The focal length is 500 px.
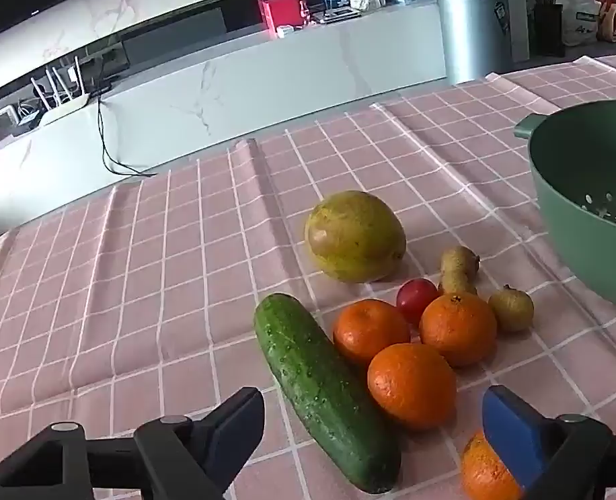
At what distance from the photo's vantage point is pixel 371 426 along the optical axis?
0.22 meters

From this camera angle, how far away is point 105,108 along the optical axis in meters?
1.57

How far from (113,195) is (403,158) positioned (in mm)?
349

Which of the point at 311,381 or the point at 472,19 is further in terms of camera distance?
the point at 472,19

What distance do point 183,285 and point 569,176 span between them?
0.32 metres

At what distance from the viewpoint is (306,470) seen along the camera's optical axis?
0.796 feet

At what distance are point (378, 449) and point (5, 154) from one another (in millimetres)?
1788

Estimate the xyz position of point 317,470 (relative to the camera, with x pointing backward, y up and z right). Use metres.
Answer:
(-0.242, -0.113, 0.003)

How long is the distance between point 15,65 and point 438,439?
2007 mm

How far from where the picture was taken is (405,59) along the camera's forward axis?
1722 mm

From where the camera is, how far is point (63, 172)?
5.368ft

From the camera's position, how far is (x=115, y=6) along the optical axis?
1.61 m

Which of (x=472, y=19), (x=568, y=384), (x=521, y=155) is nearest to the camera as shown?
(x=568, y=384)

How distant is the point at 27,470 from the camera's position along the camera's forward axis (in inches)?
2.93

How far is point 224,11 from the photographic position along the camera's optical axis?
1.77 metres

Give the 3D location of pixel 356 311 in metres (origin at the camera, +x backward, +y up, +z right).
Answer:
(-0.277, -0.034, 0.027)

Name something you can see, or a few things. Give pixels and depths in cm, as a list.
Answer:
- big yellow-green fruit [352,235]: 31.4 cm
- small red fruit [415,298]: 29.6 cm
- pink cloth [102,298]: 41.8 cm
- green colander [605,232]: 22.1 cm
- cucumber [323,390]: 24.0 cm

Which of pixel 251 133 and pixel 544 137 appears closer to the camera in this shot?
pixel 544 137
